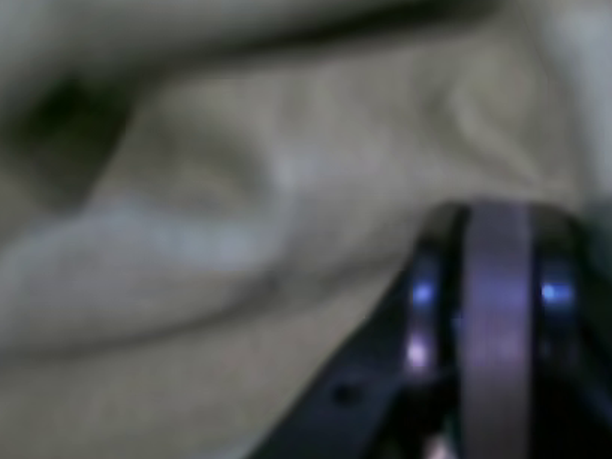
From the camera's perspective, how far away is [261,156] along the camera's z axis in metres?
0.120

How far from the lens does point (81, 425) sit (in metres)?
0.134

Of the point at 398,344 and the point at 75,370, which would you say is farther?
the point at 75,370

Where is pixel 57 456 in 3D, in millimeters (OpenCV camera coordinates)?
(-37, 35, 135)

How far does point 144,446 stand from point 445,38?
75 millimetres

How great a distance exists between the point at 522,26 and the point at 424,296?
42 mm

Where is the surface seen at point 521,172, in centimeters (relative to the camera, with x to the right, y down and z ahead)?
(2.9, -0.8, 11.0)

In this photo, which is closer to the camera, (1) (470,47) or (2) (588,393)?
(2) (588,393)

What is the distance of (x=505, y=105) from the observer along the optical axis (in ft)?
0.364

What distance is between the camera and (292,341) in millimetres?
124

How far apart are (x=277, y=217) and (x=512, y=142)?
3.4 centimetres

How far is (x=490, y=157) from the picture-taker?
11.2 centimetres

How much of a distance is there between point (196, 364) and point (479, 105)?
5.6 centimetres

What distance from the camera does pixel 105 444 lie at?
13.3 centimetres

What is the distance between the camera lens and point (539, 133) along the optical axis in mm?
108

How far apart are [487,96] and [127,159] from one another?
0.172 feet

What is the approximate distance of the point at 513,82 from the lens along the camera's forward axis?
0.361 ft

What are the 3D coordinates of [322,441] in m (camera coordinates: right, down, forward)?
(0.002, 0.019, 0.075)

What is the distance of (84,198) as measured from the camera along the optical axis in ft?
0.431

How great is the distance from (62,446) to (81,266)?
0.029 meters
